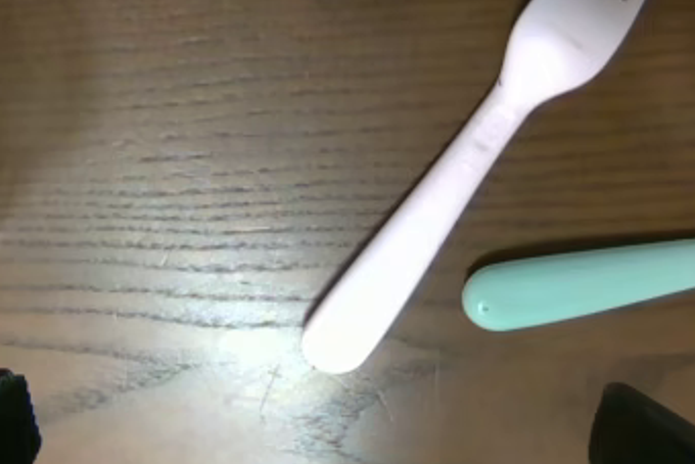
Tool tip moves 2 inches along its heading. Still short of the mint utensil handle located at [528, 293] afterwards? (yes/no)
yes

Would the hand remain short of the fork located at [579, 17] following a 3 inches forward move along its axis? (yes/no)
yes

What left/right and up/down correction puts the fork dead ahead of the jaws? A rough figure will do.
right: 3 inches, up: 2 inches

Relative to where the hand is now, is the mint utensil handle located at [528, 293] left or right?
right

